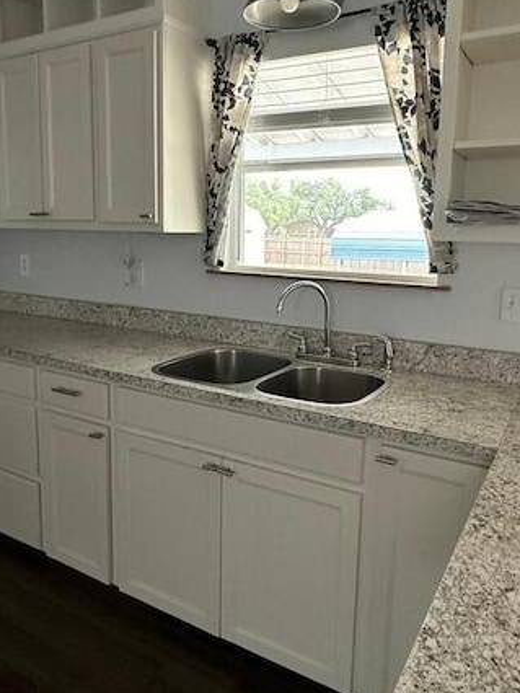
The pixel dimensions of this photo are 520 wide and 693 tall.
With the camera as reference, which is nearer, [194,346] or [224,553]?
[224,553]

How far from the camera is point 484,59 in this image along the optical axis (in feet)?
5.46

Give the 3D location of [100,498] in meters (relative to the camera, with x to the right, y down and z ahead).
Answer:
(-0.59, 0.55, 2.11)

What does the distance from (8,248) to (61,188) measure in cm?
93

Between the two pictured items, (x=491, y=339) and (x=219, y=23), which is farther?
(x=219, y=23)

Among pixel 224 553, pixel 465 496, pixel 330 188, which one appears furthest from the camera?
pixel 330 188

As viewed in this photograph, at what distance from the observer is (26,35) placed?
2578 mm

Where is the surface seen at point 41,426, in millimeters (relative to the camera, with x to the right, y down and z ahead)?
(-859, 303, 2221)

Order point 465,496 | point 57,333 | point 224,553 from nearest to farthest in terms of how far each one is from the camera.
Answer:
point 465,496
point 224,553
point 57,333

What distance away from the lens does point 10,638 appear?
198 cm

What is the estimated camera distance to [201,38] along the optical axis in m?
2.22

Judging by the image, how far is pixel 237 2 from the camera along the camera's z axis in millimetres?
2202

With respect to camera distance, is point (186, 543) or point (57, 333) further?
point (57, 333)

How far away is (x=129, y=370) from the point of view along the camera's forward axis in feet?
6.46

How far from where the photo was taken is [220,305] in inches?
95.1

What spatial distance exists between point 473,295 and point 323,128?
2.89ft

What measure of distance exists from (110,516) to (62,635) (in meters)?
0.41

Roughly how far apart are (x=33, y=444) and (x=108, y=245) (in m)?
1.01

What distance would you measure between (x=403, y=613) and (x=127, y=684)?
2.91 feet

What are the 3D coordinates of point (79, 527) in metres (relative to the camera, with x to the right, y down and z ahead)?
(-0.70, 0.69, 2.20)

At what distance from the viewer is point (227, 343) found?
93.5 inches

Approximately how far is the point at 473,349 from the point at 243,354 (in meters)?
0.89

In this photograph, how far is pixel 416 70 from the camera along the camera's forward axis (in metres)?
1.82
